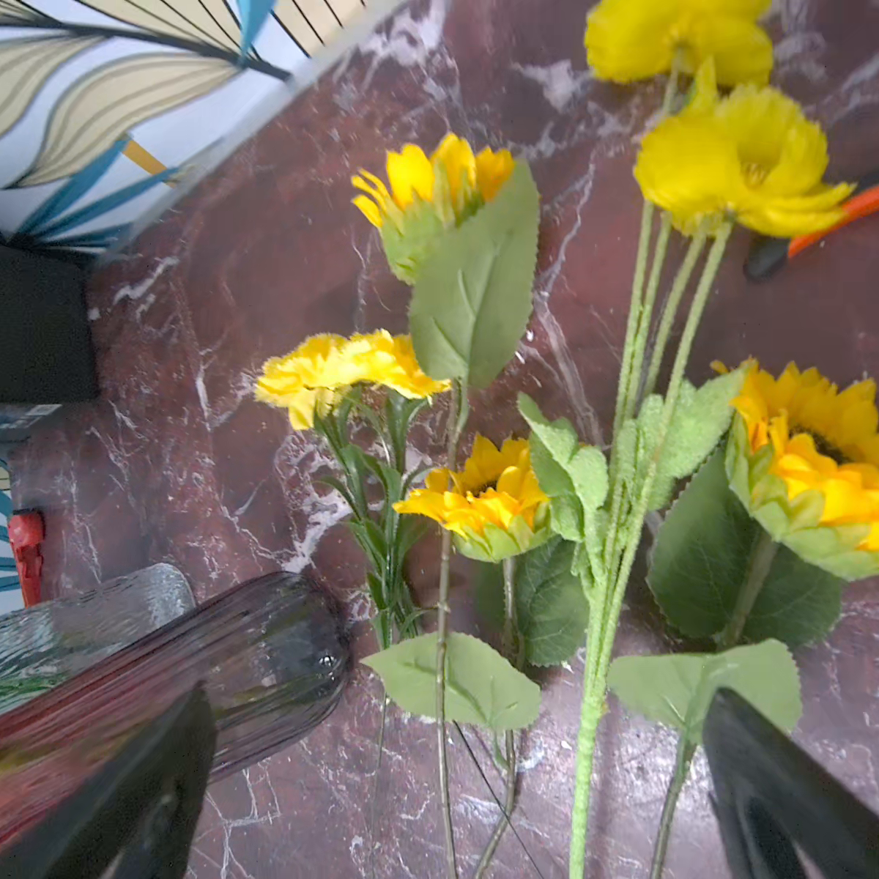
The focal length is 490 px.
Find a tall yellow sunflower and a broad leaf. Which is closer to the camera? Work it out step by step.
Tall yellow sunflower: pixel (831, 480), depth ≈ 14.2 cm
Broad leaf: pixel (665, 688), depth ≈ 20.2 cm
Comparison: 14.2 < 20.2
Closer: tall yellow sunflower
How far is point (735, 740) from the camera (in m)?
0.09
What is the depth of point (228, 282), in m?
0.40
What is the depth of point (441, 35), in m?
0.28
